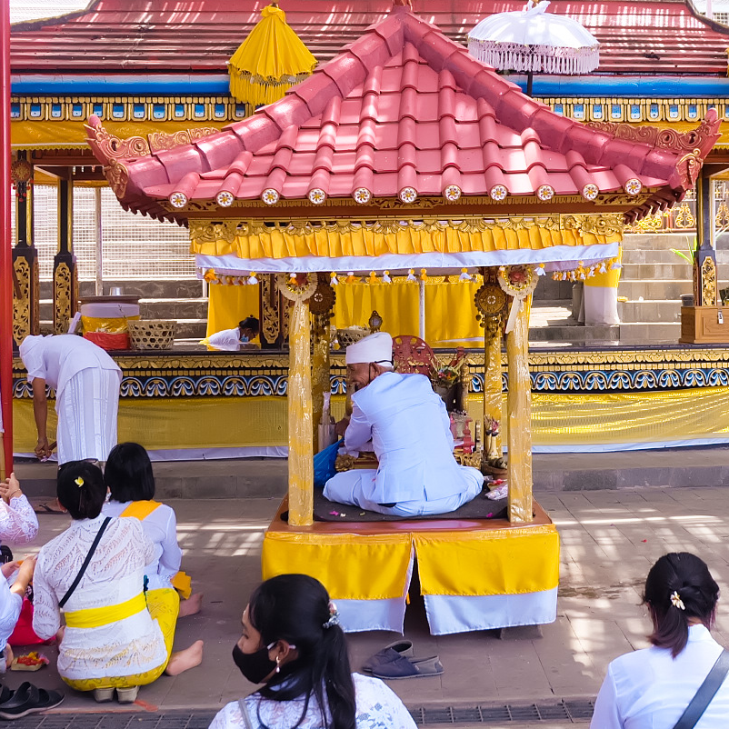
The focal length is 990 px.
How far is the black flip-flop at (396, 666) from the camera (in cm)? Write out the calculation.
Edges: (362, 665), (443, 669)
True size ≈ 38.9 cm
Apparent size = √((443 - 362)² + (669 - 665)²) = 81 px
Depth = focal length · true size / apparent size = 990 · 38.9 / 81 = 475.4 cm
